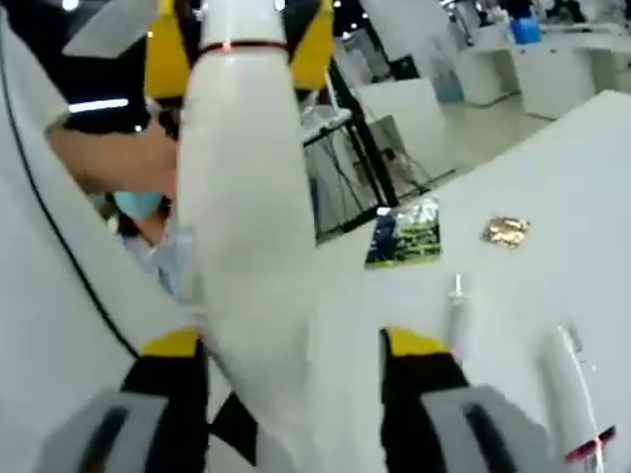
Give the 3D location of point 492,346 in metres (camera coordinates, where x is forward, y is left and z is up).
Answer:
(0.218, -0.175, -0.113)

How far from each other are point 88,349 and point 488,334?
1.164 ft

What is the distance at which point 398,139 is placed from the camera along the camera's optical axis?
1.841 metres

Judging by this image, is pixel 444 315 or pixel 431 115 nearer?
pixel 444 315

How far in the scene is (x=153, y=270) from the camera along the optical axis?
62.2cm

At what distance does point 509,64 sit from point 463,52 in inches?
28.00

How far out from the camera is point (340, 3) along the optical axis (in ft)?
12.450

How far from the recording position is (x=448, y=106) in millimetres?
3428

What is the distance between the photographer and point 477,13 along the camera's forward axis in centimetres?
313.0

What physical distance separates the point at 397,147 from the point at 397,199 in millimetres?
1226

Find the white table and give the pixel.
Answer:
(611, 227)

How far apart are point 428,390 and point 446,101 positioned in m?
4.533

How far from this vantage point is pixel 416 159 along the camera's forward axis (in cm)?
191.3

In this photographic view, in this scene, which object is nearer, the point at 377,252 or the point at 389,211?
the point at 377,252

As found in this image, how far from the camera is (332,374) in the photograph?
0.283 m

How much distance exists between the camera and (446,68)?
3157mm

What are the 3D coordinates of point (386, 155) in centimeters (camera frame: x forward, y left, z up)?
(198.0, -54.1, 59.8)

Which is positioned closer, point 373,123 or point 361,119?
point 361,119
